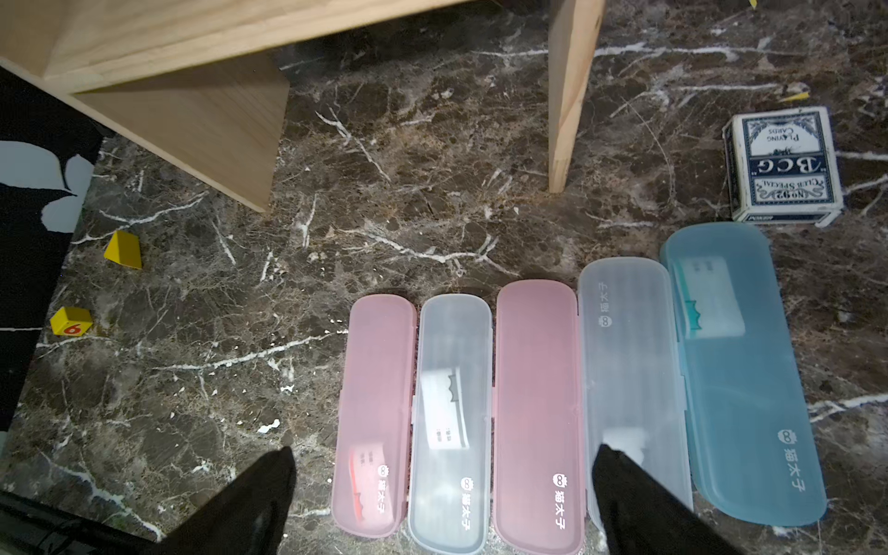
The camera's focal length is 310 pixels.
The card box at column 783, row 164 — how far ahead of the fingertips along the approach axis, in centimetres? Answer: 22.2 cm
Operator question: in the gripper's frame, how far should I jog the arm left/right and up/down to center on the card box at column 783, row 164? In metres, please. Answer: right 0.293 m, up 0.056 m
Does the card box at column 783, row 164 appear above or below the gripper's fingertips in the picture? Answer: above
